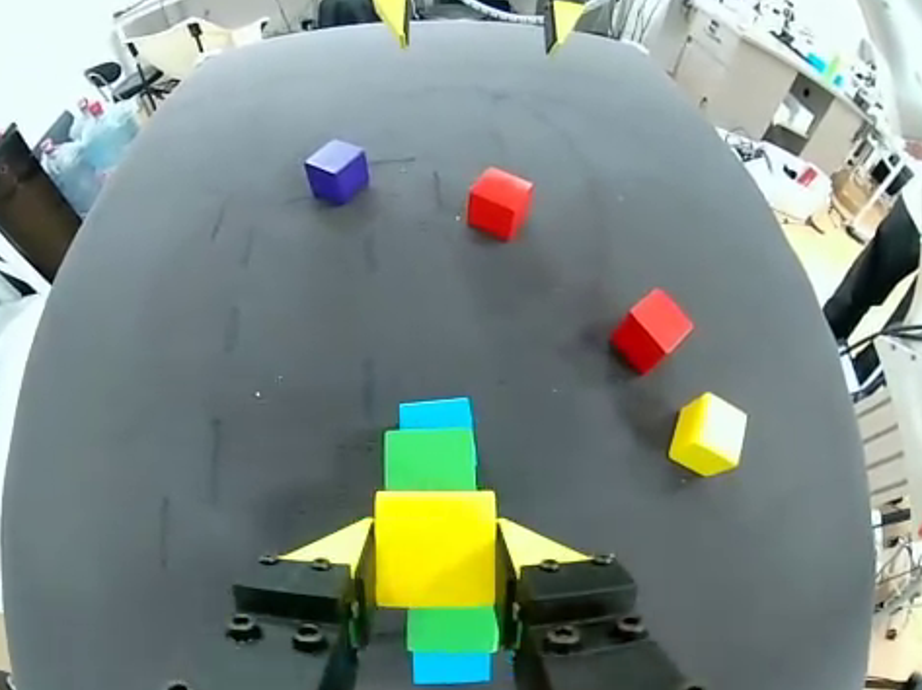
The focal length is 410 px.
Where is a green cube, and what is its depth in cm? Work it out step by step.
Position in the image: (425, 459)
Edge pixels: (384, 460), (474, 460)
Apparent size = 474 - 384 = 90 px
True size ≈ 3.0 cm
Depth = focal length · true size / apparent size = 410 · 3.0 / 90 = 13.7 cm
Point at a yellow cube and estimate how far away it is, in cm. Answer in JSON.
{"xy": [435, 535], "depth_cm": 10.2}
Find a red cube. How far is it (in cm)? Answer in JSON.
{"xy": [655, 326], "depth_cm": 19.3}
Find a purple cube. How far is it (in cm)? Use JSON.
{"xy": [340, 164], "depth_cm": 23.8}
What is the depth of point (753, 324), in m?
0.23
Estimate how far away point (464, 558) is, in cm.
10.0
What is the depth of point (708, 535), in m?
0.18
